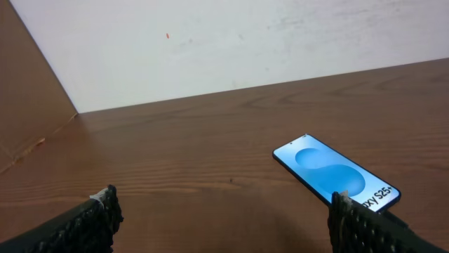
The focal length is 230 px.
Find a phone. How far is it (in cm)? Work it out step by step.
Location: (330, 174)
Edge pixels: (281, 146), (383, 210)
Size in pixels = √((383 - 281)² + (210 - 146)²) = 120 px
Actual size ≈ 15.4 cm
Depth = focal length × actual size / size in pixels = 230 × 15.4 / 120 = 29.5 cm
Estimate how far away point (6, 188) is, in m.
0.426
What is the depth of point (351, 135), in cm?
36.6
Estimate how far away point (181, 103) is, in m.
0.607
